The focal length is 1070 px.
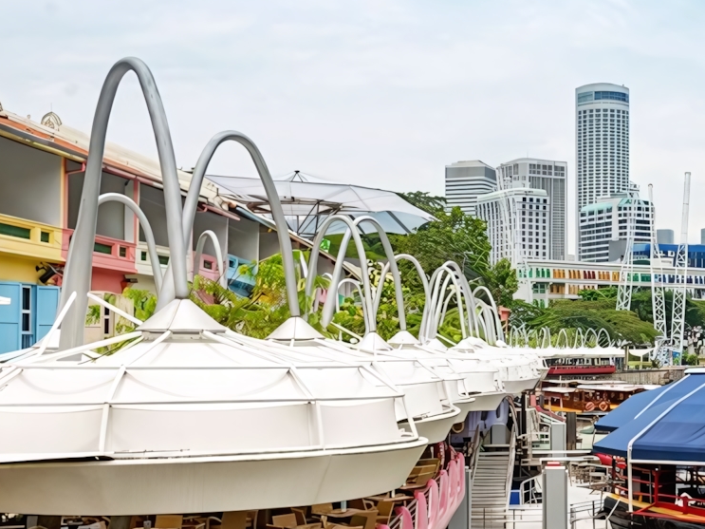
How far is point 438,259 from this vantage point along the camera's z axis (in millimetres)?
75218

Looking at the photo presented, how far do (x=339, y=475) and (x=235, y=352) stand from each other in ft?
5.84

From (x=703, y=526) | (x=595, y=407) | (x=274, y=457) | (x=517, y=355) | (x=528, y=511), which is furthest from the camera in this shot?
(x=595, y=407)

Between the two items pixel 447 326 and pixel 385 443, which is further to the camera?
pixel 447 326

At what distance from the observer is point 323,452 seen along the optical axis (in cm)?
1053

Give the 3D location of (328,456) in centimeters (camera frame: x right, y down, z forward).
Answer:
(-23, 191, 1062)

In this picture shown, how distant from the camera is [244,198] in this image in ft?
175

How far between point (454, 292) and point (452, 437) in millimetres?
17431

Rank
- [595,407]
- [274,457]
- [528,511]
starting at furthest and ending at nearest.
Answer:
[595,407], [528,511], [274,457]

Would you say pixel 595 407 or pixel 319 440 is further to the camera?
pixel 595 407

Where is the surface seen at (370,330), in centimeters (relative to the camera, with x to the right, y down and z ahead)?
(37, 135, 2167)

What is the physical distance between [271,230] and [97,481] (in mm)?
45063

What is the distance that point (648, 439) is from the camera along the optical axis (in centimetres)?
2722

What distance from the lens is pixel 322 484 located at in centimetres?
1102

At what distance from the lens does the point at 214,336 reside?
12.1 m

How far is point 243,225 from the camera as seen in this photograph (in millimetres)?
53232

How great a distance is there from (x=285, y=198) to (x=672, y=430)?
102 ft

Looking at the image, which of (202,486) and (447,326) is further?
(447,326)

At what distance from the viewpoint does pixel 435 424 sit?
61.8ft

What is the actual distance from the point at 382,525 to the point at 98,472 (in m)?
7.56

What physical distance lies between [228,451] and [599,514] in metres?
22.3

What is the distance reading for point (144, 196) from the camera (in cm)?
4225

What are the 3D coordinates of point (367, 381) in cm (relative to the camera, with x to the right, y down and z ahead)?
(18, 140, 1276)
